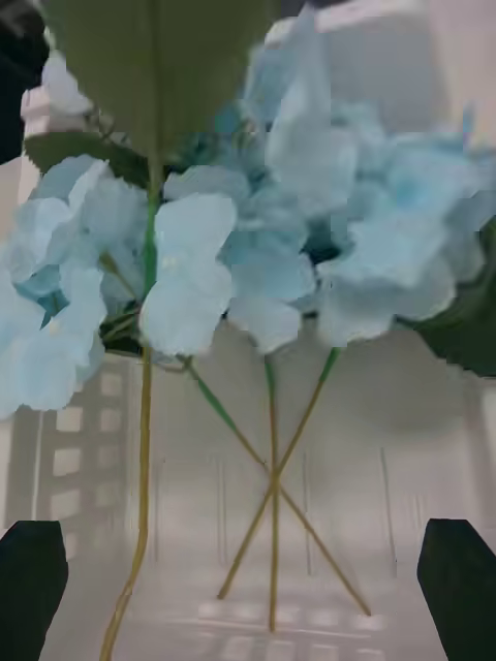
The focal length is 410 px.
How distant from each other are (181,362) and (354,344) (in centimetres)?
12.7

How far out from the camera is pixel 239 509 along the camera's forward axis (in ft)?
0.909

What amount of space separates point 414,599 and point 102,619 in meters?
0.198

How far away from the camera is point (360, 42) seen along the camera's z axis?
22.5 centimetres

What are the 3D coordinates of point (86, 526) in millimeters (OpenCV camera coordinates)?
(-102, 126, 258)

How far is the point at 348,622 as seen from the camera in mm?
245

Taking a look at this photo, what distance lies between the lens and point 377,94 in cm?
25.2

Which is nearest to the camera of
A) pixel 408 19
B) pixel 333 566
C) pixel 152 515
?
pixel 408 19

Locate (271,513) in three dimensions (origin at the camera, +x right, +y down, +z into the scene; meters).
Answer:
(0.017, 0.123, 0.271)

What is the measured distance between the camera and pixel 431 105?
259 mm

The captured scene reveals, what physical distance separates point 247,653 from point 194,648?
33 millimetres

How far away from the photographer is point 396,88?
9.75 inches

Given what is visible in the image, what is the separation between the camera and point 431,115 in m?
0.265

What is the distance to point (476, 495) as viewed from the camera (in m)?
0.243

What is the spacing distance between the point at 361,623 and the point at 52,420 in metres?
0.224

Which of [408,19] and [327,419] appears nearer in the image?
[408,19]

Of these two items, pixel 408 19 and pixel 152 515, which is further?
pixel 152 515
